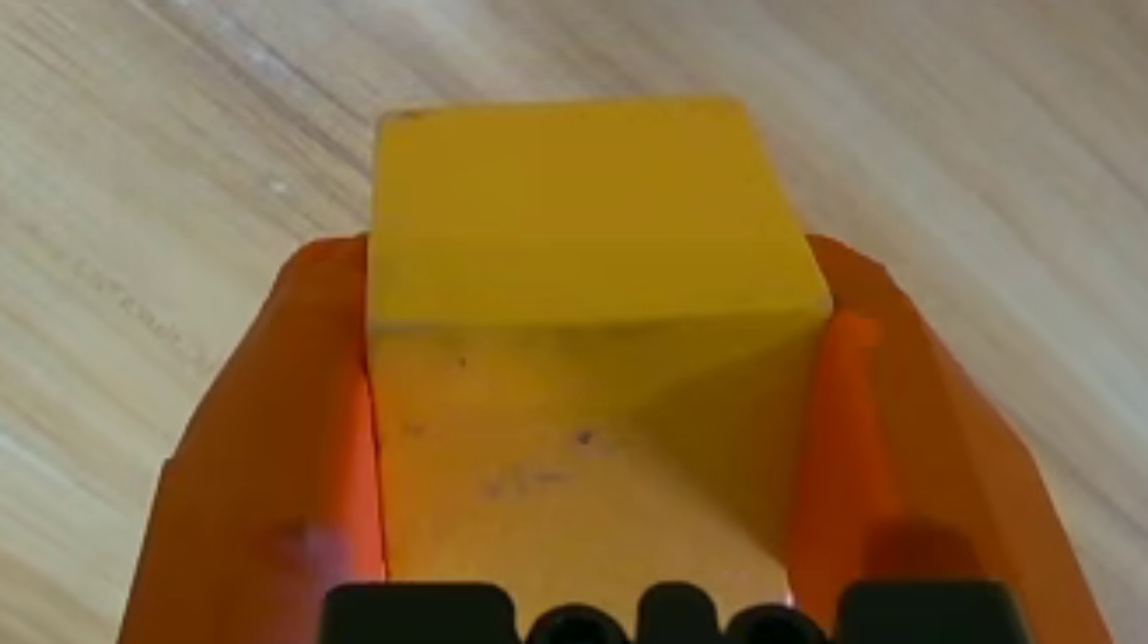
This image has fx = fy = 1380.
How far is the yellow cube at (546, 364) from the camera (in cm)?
12.8
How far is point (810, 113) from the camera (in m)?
0.225
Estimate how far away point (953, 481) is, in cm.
10.5
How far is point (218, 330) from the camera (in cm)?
25.3
